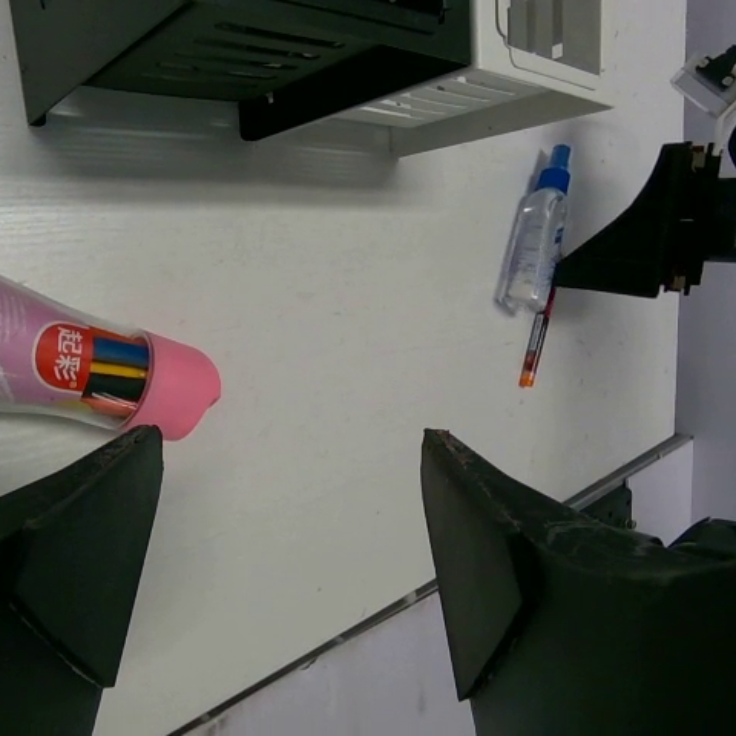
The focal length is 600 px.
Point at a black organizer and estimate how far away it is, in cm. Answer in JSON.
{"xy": [296, 62], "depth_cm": 21.4}
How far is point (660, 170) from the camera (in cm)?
39.8
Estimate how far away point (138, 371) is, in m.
0.23
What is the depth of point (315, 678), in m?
0.36
